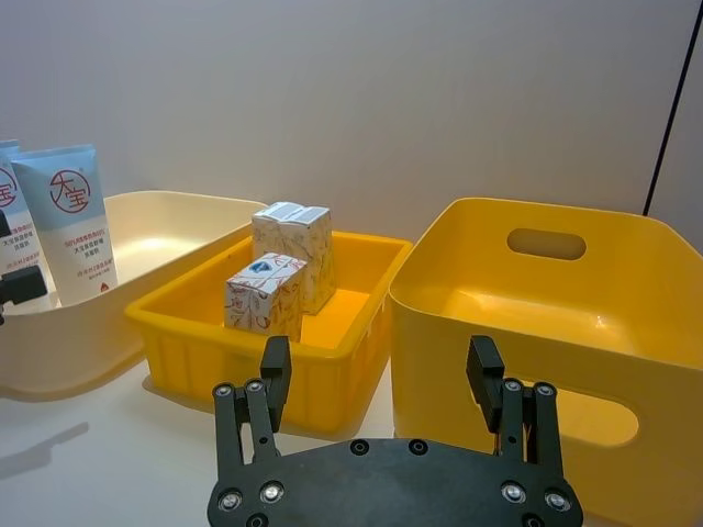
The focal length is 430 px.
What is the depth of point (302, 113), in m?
0.527
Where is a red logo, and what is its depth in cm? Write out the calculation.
Pixel: (69, 186)
Endpoints: (70, 170), (70, 212)
Apparent size = 212 - 170 = 42 px
Physical size: about 3.7 cm
Depth = focal length * physical size / apparent size = 430 * 3.7 / 42 = 37.9 cm
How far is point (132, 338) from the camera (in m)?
0.364
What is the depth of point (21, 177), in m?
0.345
